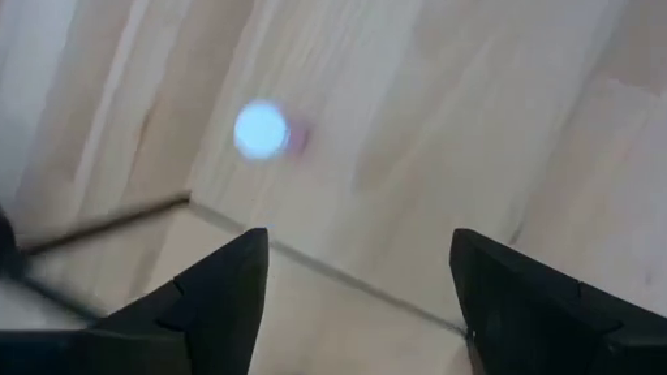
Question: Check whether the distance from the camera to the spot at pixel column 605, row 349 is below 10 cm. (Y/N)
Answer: Y

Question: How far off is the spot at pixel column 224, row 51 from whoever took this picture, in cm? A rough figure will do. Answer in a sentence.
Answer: In this image, the depth of the spot at pixel column 224, row 51 is roughly 32 cm.

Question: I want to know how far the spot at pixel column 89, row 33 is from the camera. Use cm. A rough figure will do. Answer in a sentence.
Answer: Along the camera's viewing axis, the spot at pixel column 89, row 33 is 33 cm out.

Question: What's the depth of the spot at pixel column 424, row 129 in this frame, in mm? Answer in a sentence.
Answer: From the viewpoint of this photo, the spot at pixel column 424, row 129 is 257 mm away.

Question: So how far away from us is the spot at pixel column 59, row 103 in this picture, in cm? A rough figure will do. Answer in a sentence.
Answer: Seen from the camera, the spot at pixel column 59, row 103 lies at a depth of 34 cm.

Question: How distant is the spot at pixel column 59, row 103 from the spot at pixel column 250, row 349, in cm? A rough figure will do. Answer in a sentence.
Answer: The actual distance between the spot at pixel column 250, row 349 and the spot at pixel column 59, row 103 is close to 34 cm.

